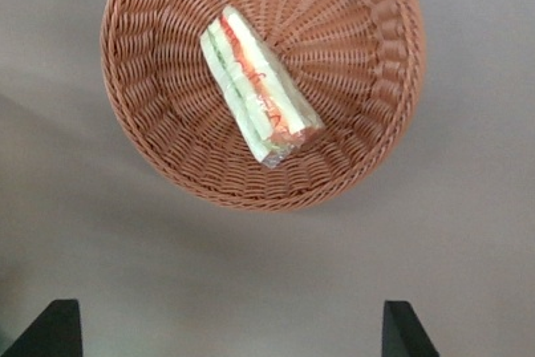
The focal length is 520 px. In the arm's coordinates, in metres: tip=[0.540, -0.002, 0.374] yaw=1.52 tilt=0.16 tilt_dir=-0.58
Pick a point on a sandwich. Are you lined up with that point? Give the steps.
Sandwich: at (259, 84)
Where the gripper would land: (284, 109)
Offset right in the image ≈ -0.022 m
Offset up in the image ≈ 0.017 m
Image right, in the arm's axes = (cos(yaw), sin(yaw)) = (cos(1.52), sin(1.52)) = (0.051, 0.999)
Image up, in the arm's axes = (-sin(yaw), cos(yaw)) = (-0.999, 0.051)
Move = offset right × image right + offset up × image up = -0.022 × (0.051, 0.999) + 0.017 × (-0.999, 0.051) = (-0.018, -0.021) m
Goal = tip + move = (0.540, -0.002) + (-0.018, -0.021) = (0.522, -0.023) m
Length of the move = √((-0.018)² + (-0.021)²) = 0.028 m
Lined up (within 0.02 m)? 0.028 ≥ 0.02, so no
